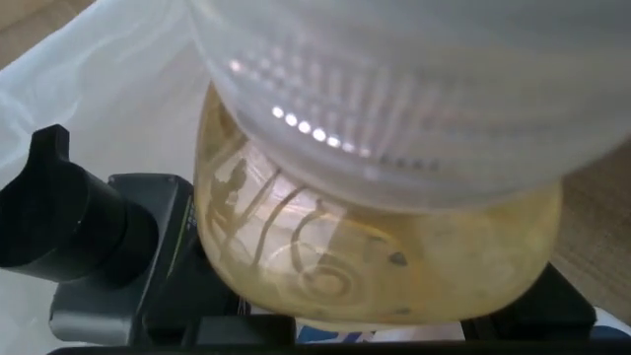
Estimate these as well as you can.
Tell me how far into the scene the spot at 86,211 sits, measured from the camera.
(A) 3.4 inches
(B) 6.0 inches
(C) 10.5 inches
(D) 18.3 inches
(A) 3.4 inches
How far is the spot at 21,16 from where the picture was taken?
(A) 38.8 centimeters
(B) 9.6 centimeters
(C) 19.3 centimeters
(A) 38.8 centimeters
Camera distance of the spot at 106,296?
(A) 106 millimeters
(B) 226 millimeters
(A) 106 millimeters
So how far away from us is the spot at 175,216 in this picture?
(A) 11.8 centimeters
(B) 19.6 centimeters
(A) 11.8 centimeters
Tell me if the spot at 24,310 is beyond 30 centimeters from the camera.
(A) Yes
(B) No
(B) No
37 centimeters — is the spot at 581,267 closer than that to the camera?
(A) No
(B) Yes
(B) Yes
